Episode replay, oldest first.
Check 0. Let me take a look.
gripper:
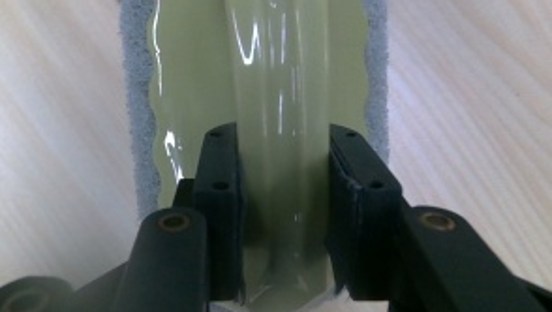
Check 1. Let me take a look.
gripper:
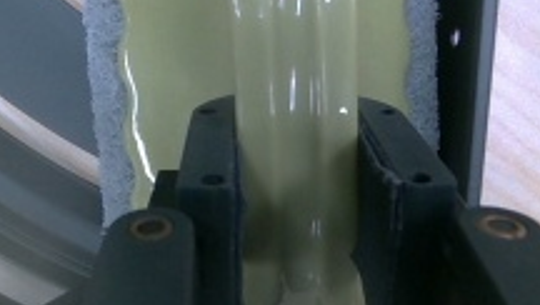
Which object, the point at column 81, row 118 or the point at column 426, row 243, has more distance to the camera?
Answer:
I'd go with the point at column 81, row 118.
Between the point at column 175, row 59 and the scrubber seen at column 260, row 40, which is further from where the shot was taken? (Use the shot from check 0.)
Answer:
The point at column 175, row 59 is the more distant one.
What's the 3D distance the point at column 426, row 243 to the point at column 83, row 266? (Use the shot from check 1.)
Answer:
~11.3cm
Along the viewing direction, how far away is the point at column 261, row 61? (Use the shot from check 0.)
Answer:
Depth: 8.6cm.
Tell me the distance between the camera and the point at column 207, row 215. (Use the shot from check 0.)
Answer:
I'd say 7.6cm.
